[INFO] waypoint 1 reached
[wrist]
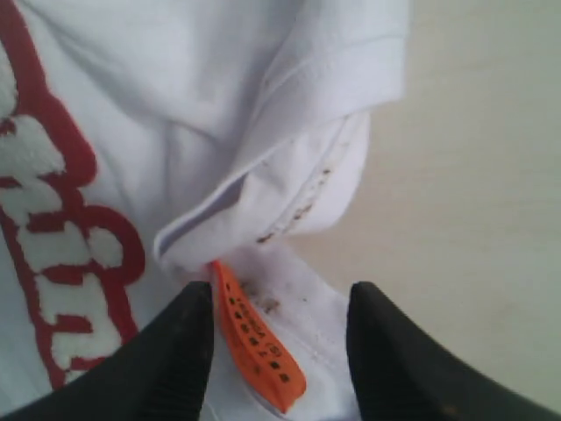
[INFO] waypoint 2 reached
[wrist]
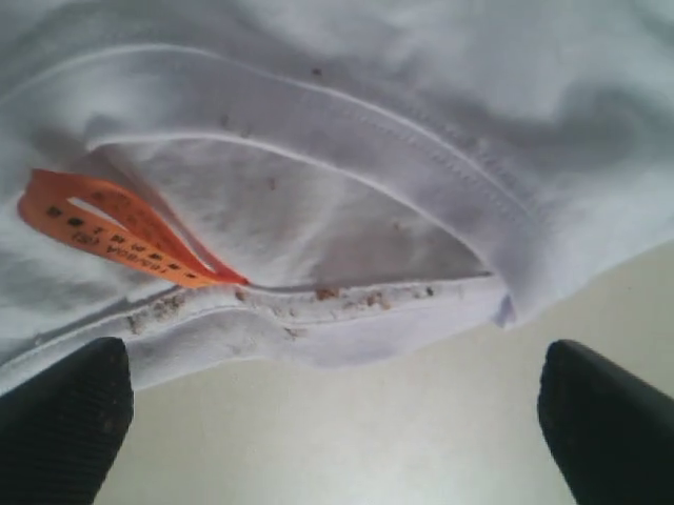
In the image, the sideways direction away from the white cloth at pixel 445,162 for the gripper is left.
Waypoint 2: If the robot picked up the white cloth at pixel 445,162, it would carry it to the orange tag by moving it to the left in the frame.
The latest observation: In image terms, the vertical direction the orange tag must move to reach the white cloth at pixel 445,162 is up.
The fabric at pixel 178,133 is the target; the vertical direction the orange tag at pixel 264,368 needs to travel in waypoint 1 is up.
